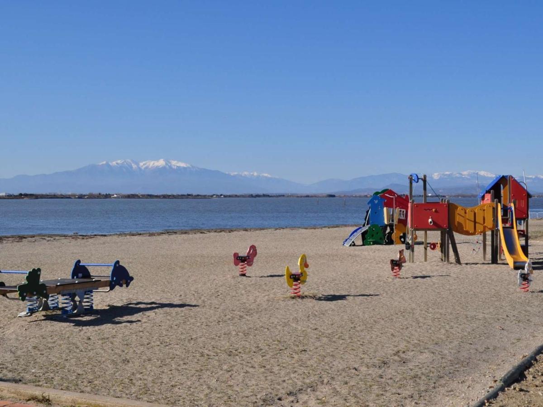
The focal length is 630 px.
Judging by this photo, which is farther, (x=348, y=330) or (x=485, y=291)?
(x=485, y=291)

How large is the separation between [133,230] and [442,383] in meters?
45.2

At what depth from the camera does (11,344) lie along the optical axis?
9.23m

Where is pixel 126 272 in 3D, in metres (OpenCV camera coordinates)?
(-2.93, 1.40, 12.74)

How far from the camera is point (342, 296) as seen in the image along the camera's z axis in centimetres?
1358

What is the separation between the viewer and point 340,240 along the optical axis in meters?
33.2

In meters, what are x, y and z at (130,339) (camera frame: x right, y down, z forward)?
(-2.11, 2.04, 9.49)

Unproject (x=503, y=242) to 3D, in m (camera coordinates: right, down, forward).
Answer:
(6.70, 1.12, 18.27)

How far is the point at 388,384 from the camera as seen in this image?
23.4ft

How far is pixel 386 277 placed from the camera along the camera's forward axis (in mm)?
16969

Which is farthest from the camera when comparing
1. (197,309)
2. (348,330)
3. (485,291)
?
(485,291)

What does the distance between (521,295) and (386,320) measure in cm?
460

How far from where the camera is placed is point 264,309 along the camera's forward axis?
1202cm

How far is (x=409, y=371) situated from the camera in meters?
7.64

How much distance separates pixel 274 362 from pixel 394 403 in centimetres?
205

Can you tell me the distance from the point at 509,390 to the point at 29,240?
34.2 metres

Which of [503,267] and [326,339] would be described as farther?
[503,267]

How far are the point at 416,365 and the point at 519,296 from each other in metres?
6.66

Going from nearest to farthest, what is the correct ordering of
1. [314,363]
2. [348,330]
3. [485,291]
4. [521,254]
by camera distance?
[314,363]
[348,330]
[485,291]
[521,254]

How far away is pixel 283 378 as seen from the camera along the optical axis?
737cm

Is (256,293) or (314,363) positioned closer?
(314,363)

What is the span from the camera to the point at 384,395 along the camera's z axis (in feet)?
22.1

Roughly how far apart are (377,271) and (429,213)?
315 cm
